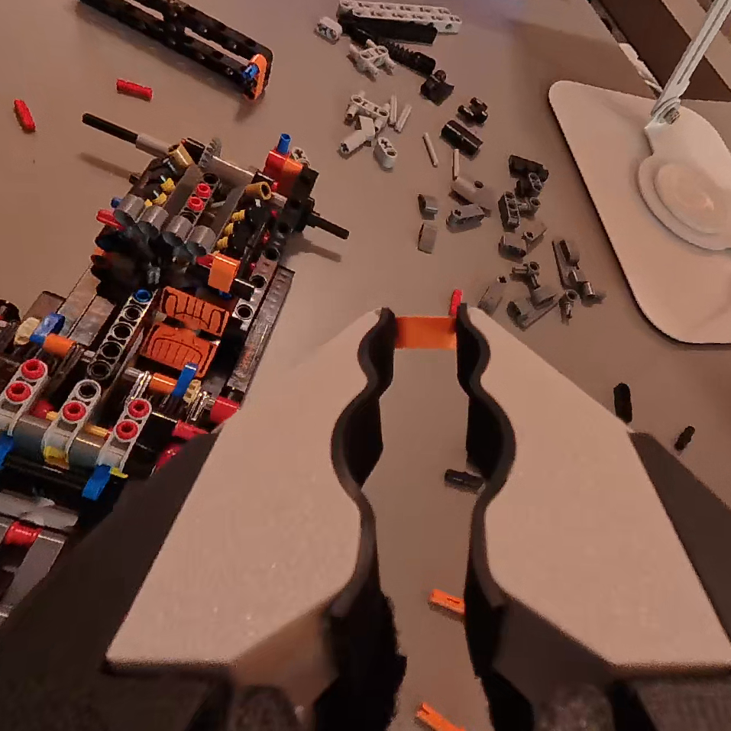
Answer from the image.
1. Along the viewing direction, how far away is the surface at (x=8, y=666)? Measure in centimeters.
Approximately 6.6 cm.
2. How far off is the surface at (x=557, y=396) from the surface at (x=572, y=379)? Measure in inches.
I'd say 8.8 in.
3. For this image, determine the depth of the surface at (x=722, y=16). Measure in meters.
0.364 m.
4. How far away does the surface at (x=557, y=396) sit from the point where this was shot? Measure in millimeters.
Depth: 99 mm.
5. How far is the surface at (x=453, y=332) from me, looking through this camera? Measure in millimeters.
Approximately 144 mm.
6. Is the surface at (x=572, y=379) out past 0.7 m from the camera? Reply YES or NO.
NO
